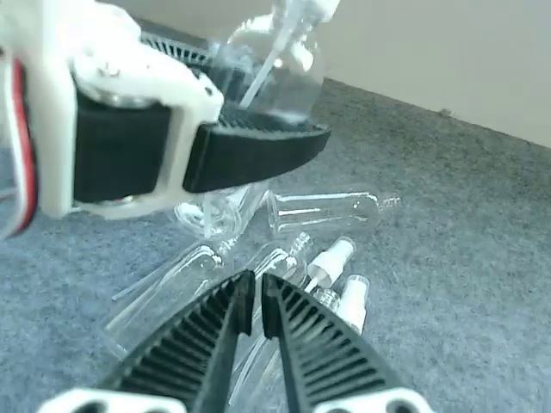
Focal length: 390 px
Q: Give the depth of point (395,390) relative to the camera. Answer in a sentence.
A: Point (395,390) appears at a camera distance of 3.0 in.
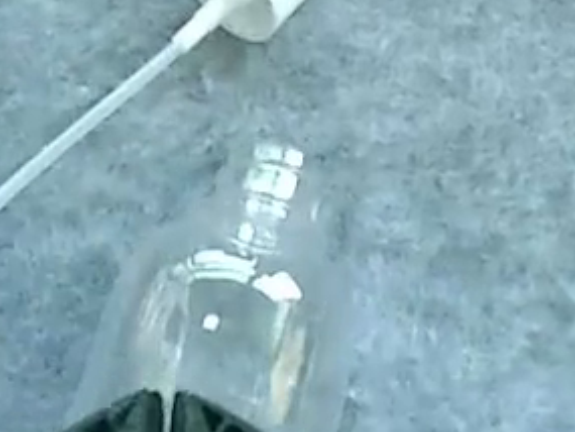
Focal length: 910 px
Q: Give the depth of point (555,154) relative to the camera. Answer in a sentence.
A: Point (555,154) appears at a camera distance of 7.3 in.
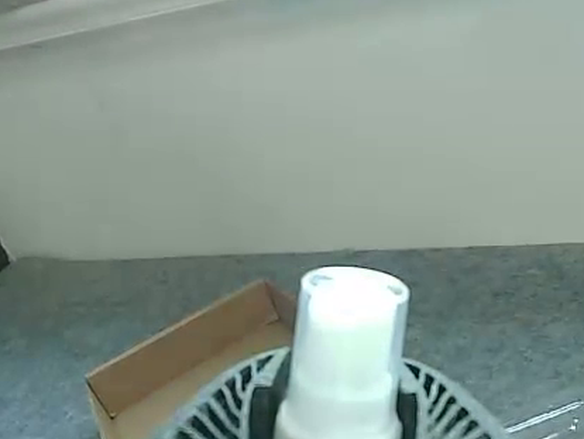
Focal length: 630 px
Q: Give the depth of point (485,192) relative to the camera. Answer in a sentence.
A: Point (485,192) appears at a camera distance of 19.7 in.
